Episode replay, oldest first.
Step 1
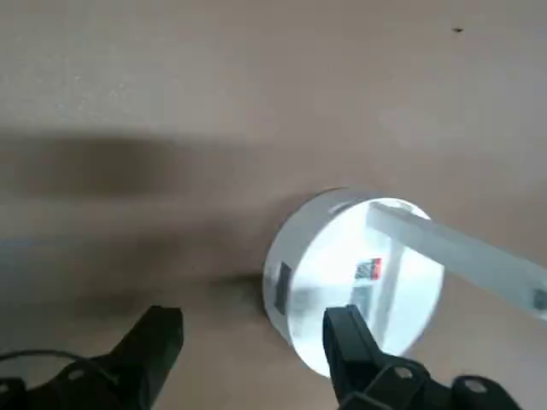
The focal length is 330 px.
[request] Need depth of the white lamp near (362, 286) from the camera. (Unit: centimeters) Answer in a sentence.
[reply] The range from the camera to the white lamp near (362, 286) is 20.9 cm.
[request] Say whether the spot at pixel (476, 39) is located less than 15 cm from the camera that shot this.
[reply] No.
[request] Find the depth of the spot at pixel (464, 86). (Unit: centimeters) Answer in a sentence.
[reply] In camera coordinates, the spot at pixel (464, 86) has a depth of 24.5 cm.
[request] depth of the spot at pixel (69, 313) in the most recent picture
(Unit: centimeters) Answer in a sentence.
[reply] The spot at pixel (69, 313) in the most recent picture sits 16.5 cm from the camera.
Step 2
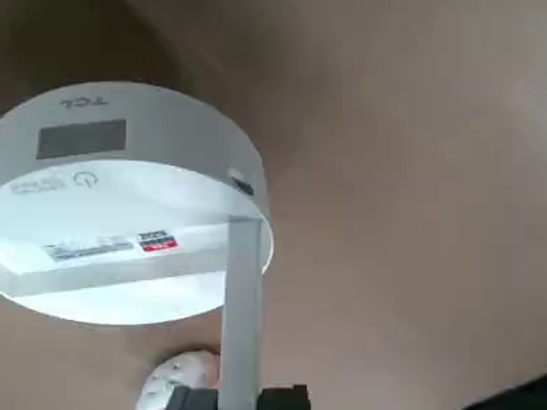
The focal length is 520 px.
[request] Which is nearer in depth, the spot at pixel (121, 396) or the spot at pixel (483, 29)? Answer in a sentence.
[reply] Of the two, the spot at pixel (121, 396) and the spot at pixel (483, 29), the one nearest the camera is the spot at pixel (483, 29).
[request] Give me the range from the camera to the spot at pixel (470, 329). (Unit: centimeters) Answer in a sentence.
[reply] Measured from the camera, the spot at pixel (470, 329) is 40.4 cm away.
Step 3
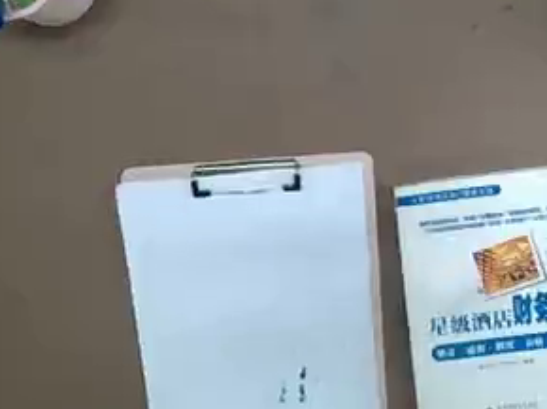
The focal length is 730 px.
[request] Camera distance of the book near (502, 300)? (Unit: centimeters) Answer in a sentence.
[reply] The book near (502, 300) lies at roughly 63.6 cm from the camera.
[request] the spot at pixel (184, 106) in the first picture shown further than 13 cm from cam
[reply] Yes.
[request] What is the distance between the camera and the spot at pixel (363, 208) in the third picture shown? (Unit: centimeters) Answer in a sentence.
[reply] The distance between the lens and the spot at pixel (363, 208) in the third picture shown is 63.9 cm.
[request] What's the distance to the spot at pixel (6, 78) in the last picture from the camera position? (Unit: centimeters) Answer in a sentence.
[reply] From the lens, the spot at pixel (6, 78) in the last picture is about 65.5 cm away.
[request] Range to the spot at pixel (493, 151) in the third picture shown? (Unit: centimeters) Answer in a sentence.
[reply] The camera sees the spot at pixel (493, 151) in the third picture shown at a depth of 63.0 cm.
